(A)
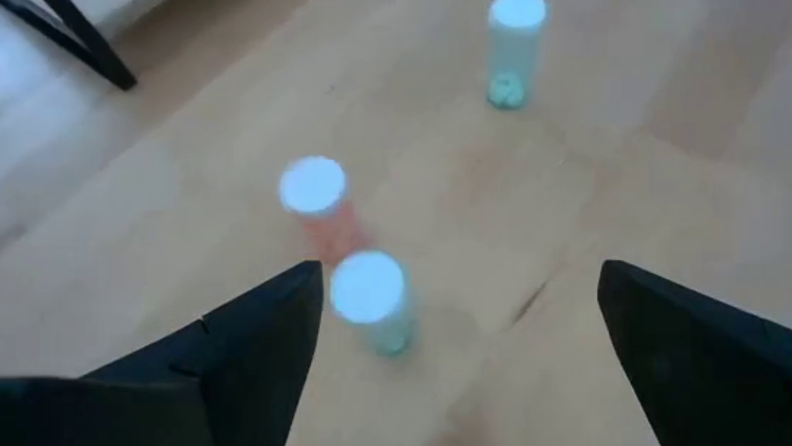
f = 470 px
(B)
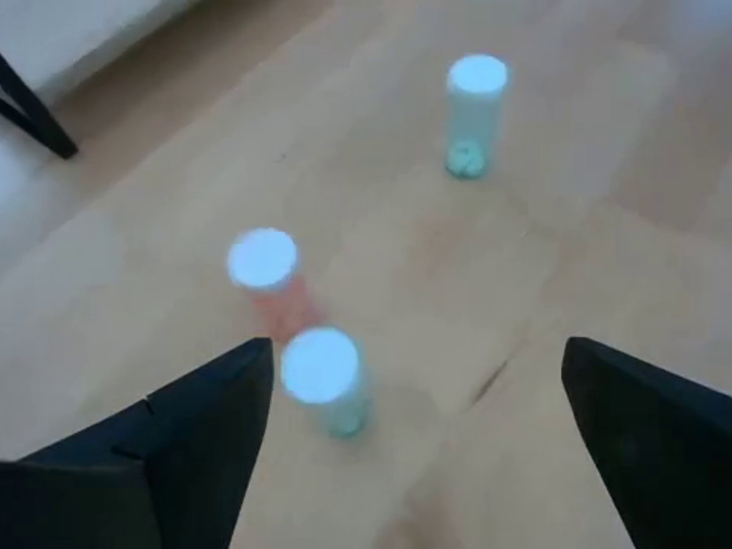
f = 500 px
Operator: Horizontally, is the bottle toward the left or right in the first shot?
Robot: right
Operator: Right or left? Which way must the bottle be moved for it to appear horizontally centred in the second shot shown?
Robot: left
